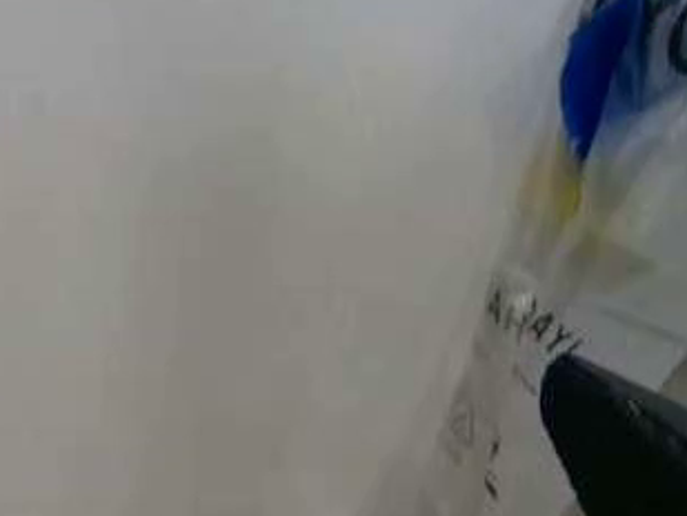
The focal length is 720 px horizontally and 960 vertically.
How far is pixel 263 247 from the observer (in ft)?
1.617

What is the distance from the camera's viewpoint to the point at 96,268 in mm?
476

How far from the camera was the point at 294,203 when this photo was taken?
0.490 meters

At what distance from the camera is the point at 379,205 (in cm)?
50.0

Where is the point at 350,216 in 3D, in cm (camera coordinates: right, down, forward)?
(0.3, -1.9, 49.8)

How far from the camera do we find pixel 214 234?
485 mm

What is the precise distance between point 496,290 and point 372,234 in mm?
90

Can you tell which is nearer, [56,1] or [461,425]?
[56,1]

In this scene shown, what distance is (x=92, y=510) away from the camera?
515mm

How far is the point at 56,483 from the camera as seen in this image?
505 millimetres

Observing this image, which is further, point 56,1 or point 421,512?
point 421,512

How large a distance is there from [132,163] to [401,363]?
21.4 centimetres

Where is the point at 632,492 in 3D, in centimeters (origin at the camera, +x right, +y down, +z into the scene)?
(4.1, 2.6, 11.2)

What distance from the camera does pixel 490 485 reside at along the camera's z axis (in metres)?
0.554

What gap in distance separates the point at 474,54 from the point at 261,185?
0.474ft

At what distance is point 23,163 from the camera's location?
45.3 cm

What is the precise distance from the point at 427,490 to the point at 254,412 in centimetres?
13.9

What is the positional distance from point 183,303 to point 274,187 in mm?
86

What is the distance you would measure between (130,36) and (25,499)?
10.51 inches

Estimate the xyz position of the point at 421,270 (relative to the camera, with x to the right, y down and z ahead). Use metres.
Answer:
(0.050, 0.008, 0.515)
